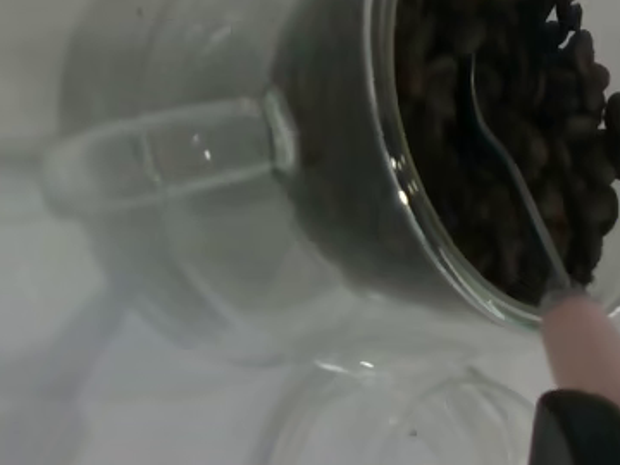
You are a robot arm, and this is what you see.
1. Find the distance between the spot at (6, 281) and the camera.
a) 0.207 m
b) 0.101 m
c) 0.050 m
a) 0.207 m
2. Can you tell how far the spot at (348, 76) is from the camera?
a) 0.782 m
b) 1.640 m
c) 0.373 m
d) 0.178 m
d) 0.178 m
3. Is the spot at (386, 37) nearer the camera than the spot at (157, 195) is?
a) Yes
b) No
a) Yes
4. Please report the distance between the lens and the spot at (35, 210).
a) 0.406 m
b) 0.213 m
b) 0.213 m
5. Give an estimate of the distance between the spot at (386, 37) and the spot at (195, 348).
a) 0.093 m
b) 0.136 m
a) 0.093 m
